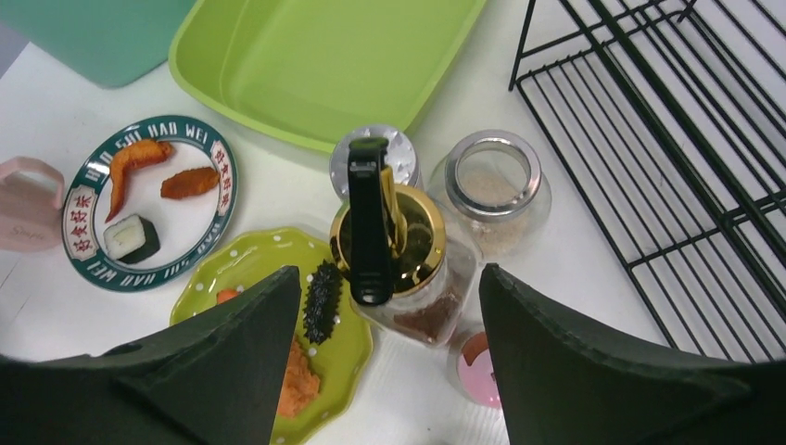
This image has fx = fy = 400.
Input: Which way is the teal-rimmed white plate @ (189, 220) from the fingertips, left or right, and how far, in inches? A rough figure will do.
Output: 8 inches to the left.
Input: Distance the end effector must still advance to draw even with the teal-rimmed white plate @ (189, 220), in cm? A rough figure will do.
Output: 19 centimeters or so.
